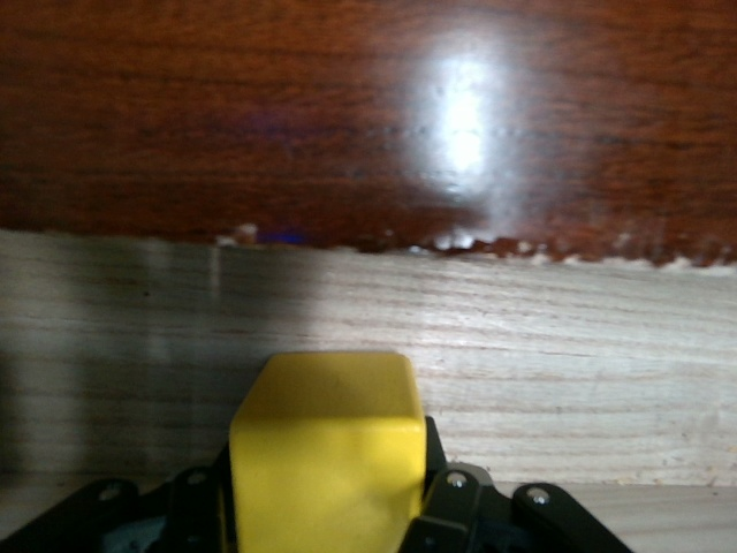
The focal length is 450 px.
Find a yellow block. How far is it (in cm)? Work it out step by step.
Location: (328, 446)
Endpoints: (230, 452), (425, 452)
Apparent size = 425 − 230 = 195 px
True size ≈ 5.0 cm
Depth = focal length × true size ÷ apparent size = 450 × 5.0 ÷ 195 = 11.5 cm
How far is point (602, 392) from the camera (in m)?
0.183
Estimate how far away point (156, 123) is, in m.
0.075
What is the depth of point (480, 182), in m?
0.081
